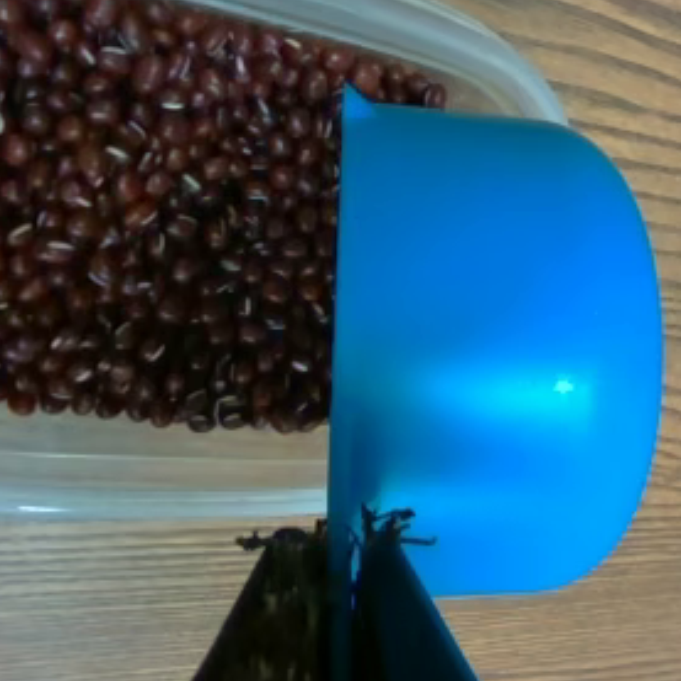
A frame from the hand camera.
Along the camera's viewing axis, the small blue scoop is 101 mm out.
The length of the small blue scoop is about 70 mm.
